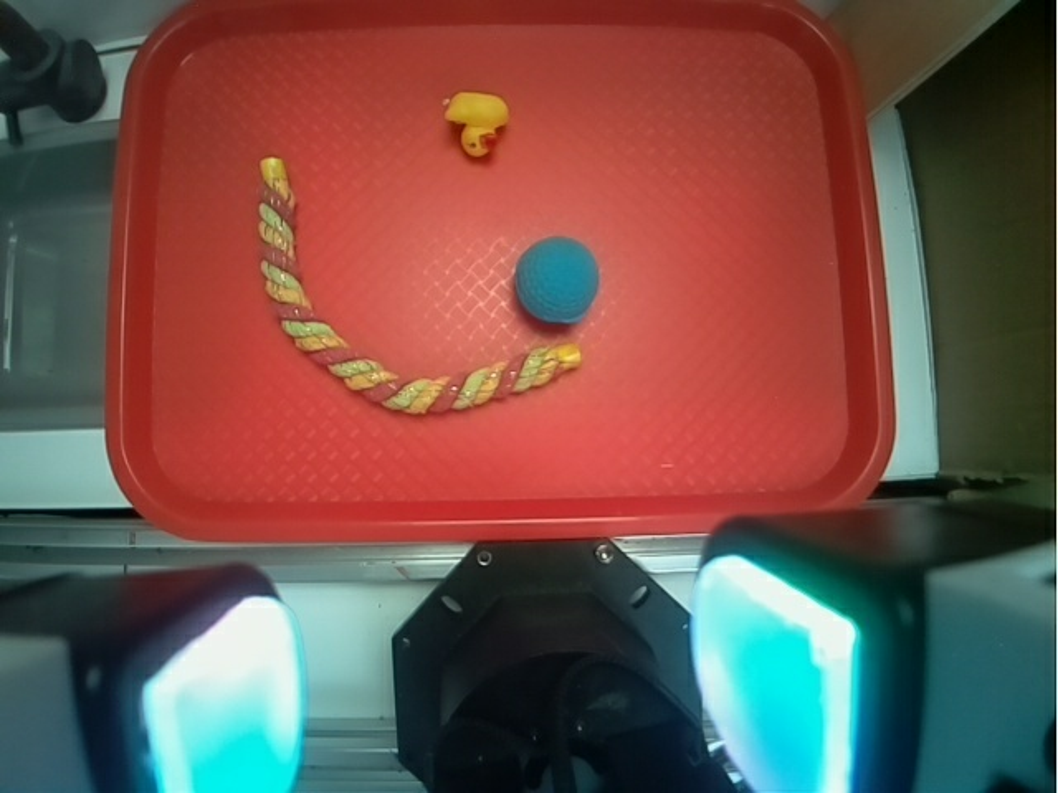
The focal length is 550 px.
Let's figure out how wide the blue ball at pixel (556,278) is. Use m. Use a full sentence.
For the blue ball at pixel (556,278), the width is 0.040 metres.
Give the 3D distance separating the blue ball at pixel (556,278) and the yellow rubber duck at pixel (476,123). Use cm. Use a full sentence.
The blue ball at pixel (556,278) and the yellow rubber duck at pixel (476,123) are 9.2 centimetres apart.
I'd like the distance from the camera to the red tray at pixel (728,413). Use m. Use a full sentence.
In this image, the depth of the red tray at pixel (728,413) is roughly 0.283 metres.
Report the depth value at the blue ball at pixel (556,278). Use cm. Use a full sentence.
In camera coordinates, the blue ball at pixel (556,278) has a depth of 25.5 centimetres.
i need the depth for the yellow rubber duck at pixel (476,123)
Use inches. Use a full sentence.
In camera coordinates, the yellow rubber duck at pixel (476,123) has a depth of 10.6 inches.
